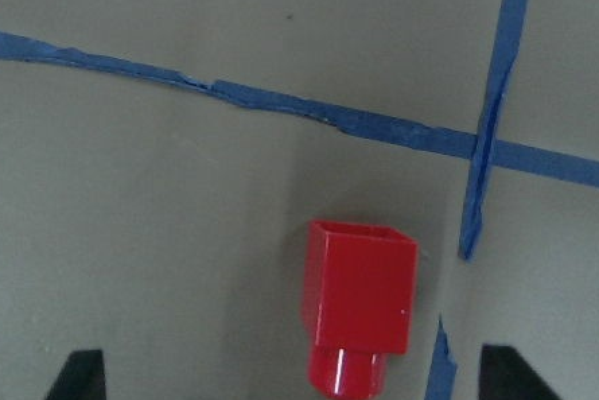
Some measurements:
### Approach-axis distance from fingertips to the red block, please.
About 4.3cm.

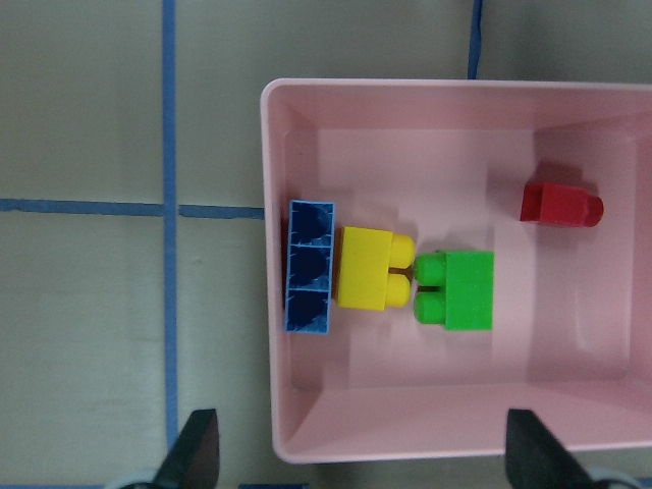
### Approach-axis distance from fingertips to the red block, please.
About 24.4cm.

